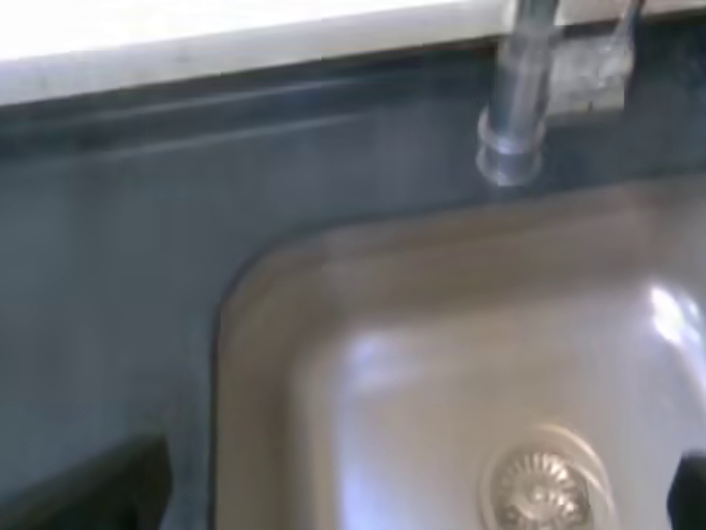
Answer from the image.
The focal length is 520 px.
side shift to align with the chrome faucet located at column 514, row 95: Right: 2.2 inches.
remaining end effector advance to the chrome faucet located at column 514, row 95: 11.1 inches.
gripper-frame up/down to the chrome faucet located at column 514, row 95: Up: 1.0 inches.
